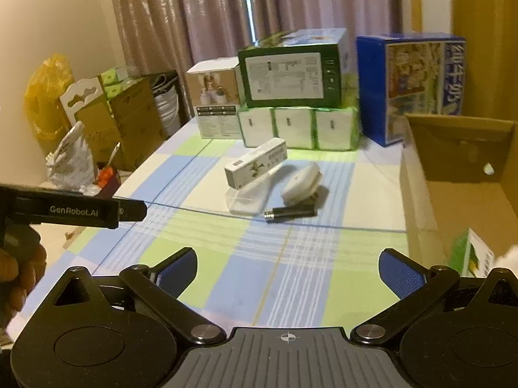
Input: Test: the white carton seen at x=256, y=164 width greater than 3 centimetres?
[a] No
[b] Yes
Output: [b] Yes
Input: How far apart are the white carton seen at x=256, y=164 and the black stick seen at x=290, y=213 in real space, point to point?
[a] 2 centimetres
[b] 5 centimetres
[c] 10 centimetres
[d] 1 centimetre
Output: [c] 10 centimetres
